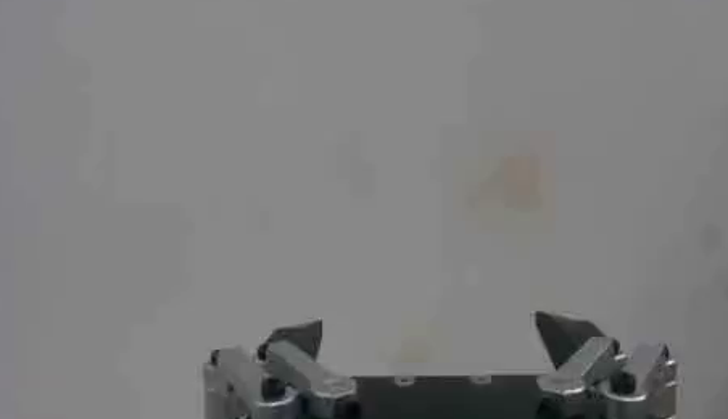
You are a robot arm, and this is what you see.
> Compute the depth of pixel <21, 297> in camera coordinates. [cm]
61.2 centimeters
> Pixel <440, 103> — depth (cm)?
60.0 centimeters
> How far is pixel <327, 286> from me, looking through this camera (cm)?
60.8 centimeters
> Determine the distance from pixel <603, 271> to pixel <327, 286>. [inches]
12.8 inches
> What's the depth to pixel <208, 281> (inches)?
23.9 inches
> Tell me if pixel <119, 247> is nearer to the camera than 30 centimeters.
no
